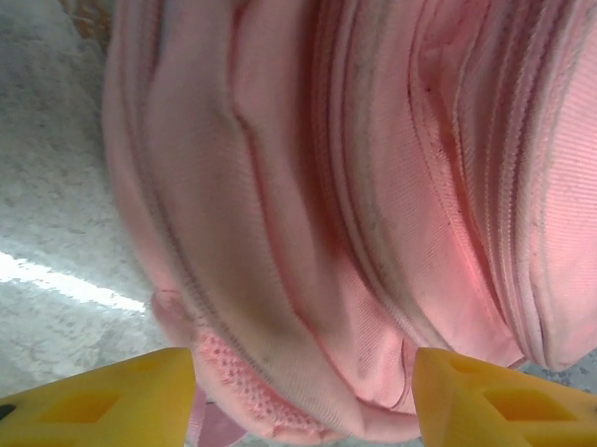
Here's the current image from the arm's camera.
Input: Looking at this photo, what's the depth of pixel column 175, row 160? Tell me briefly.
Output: Estimated at 3.6 inches.
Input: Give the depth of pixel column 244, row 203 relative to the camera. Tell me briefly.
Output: Roughly 3.6 inches from the viewpoint.
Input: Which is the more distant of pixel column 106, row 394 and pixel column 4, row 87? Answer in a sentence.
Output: I think pixel column 4, row 87.
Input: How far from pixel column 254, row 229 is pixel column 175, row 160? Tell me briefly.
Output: 1.0 inches or so.
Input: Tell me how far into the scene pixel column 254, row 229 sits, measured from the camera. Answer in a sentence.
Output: That's 3.7 inches.
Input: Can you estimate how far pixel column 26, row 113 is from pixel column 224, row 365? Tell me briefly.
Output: About 3.8 inches apart.
